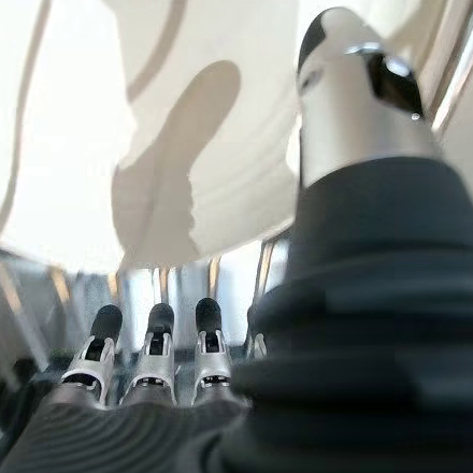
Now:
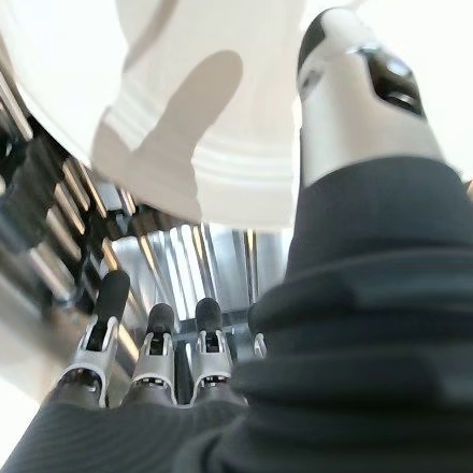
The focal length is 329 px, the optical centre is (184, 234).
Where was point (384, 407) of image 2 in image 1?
on the gripper
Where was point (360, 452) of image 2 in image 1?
on the gripper
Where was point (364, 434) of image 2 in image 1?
on the gripper
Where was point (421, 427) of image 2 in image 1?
on the gripper
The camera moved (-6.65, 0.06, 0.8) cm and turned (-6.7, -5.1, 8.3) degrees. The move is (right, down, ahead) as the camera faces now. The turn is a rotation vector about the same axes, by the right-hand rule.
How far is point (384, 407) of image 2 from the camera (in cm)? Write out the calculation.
In image 1: it moves with the camera, so can't triangulate
Depth by eye ≈ 4.2 cm
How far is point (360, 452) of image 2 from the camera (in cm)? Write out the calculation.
In image 1: it moves with the camera, so can't triangulate
Depth by eye ≈ 4.3 cm
